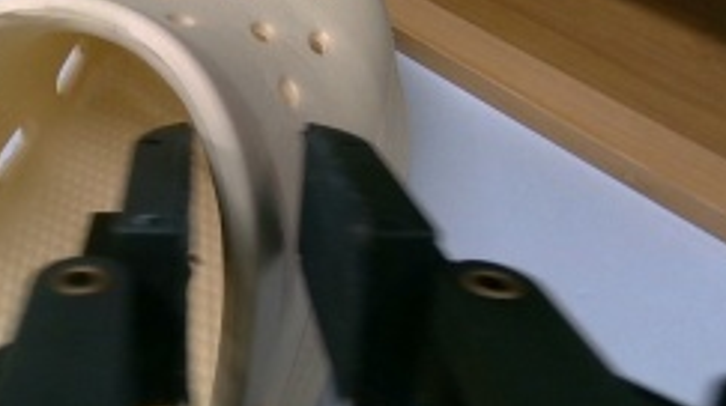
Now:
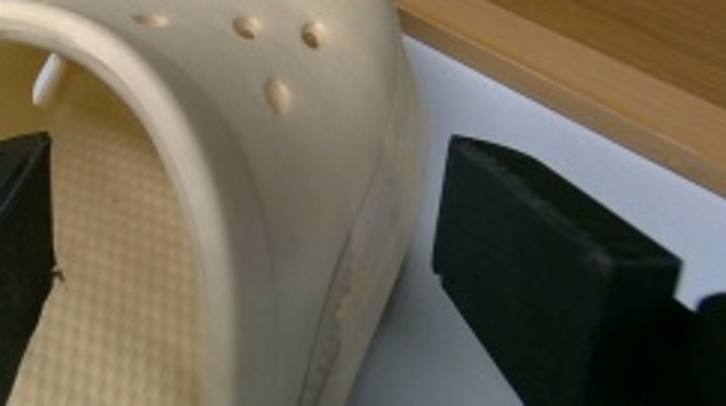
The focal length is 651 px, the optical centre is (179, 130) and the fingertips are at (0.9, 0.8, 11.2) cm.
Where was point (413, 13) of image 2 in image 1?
[405, 31]
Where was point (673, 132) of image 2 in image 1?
[630, 150]
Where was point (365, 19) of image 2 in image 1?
[364, 32]
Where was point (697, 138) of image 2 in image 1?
[650, 157]
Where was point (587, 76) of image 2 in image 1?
[557, 97]
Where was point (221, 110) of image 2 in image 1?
[245, 100]
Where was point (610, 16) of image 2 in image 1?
[581, 44]
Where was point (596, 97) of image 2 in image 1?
[564, 116]
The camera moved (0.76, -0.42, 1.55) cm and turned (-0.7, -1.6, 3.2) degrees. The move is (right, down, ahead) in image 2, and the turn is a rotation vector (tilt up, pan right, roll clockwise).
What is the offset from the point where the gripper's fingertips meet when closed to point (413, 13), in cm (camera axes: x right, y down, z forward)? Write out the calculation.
Match in image 1: (405, 31)
Lens distortion: small
With the camera's turn undone = (405, 31) rotated by (0.7, 1.6, -3.2) degrees = (420, 9)
Disparity in x = 420 − 413 = 7 px, too small to triangulate
Depth by eye ≈ 21.2 cm
Right of the camera = (x − centre x) × depth ÷ focal length = (413 − 179) × 21.2 ÷ 651 = 7.6 cm
Down from the camera = (y − centre y) × depth ÷ focal length = (13 − 130) × 21.2 ÷ 651 = -3.8 cm
From the fingertips = (right, down, depth) − fingertips = (7.6, -3.8, 21.2) − (0.9, 0.8, 11.2) = (6.7, -4.6, 10.0) cm
Would the fingertips close on that exact spot? no
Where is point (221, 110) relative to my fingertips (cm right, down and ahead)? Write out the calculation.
Match in image 1: (245, 100)
Lens distortion: small
With the camera's turn undone = (245, 100) rotated by (0.7, 1.6, -3.2) degrees = (261, 88)
Disparity in x = 261 − 221 = 40 px
Pixels from centre = 261 − 179 = 82 px
Depth = (focal length × move right − pixels from centre × move ahead) ÷ disparity = (651 × 0.76 − 82 × 1.55) ÷ 40 = (494.76 − 127.1) ÷ 40 = 367.66 ÷ 40 = 9.2 cm
Right of the camera = (x − centre x) × depth ÷ focal length = (221 − 179) × 9.2 ÷ 651 = 0.6 cm
Down from the camera = (y − centre y) × depth ÷ focal length = (110 − 130) × 9.2 ÷ 651 = -0.3 cm
From the fingertips = (right, down, depth) − fingertips = (0.6, -0.3, 9.2) − (0.9, 0.8, 11.2) = (-0.3, -1.1, -2.0) cm
Would the fingertips close on that exact spot? maybe
